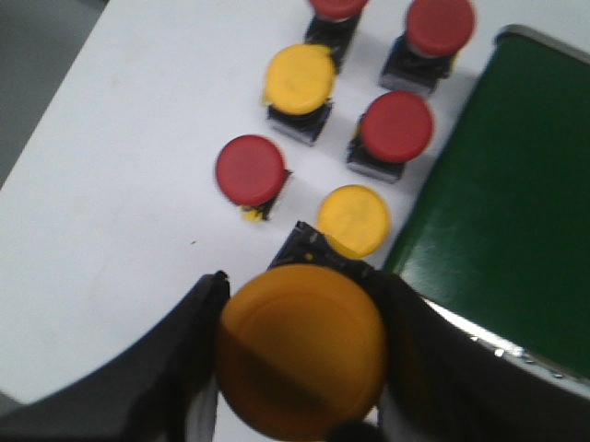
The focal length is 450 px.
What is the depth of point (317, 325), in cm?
9.9
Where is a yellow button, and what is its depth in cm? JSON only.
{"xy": [301, 71], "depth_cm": 24.4}
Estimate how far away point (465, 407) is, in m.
0.068
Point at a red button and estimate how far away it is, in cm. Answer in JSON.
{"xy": [251, 174], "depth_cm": 23.9}
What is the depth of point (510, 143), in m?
0.242
